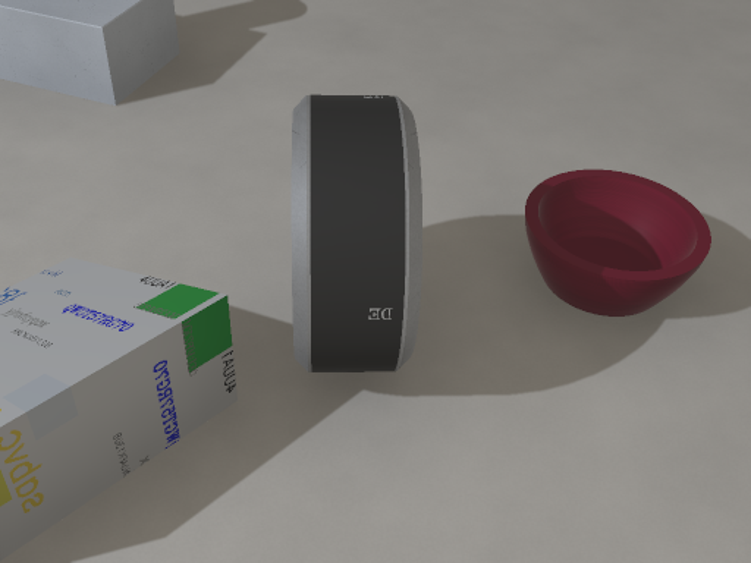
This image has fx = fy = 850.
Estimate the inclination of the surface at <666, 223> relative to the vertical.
19°
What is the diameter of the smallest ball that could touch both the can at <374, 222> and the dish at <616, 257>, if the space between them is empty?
4.6 centimeters
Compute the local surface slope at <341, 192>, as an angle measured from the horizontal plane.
38°
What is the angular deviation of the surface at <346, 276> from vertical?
22°
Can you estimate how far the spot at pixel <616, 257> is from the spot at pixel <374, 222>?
13.8 centimeters
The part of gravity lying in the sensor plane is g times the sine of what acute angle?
49°
